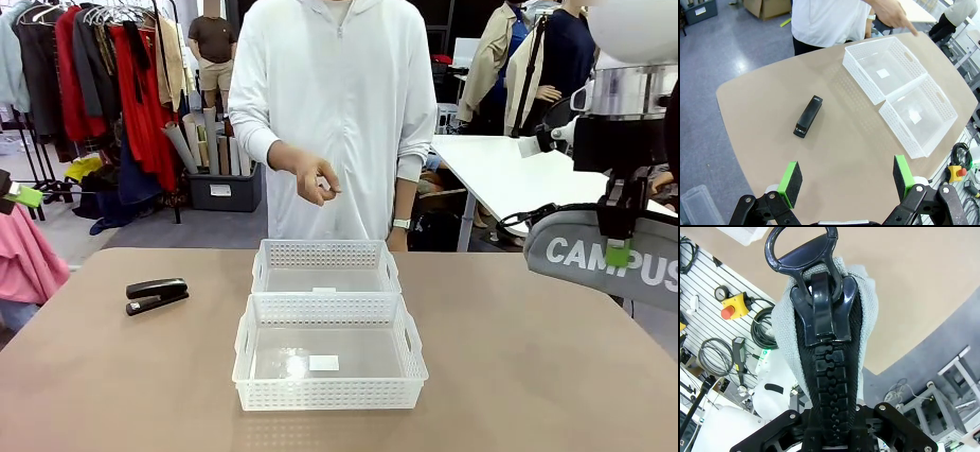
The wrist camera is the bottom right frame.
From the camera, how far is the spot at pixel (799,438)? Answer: 0.095 m
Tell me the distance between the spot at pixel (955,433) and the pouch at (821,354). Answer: 1.791 m
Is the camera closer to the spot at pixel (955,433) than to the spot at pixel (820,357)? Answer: nope
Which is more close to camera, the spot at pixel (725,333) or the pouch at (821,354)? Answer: the pouch at (821,354)
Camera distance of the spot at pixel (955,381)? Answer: 1.606 m
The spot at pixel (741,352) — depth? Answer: 0.615 m
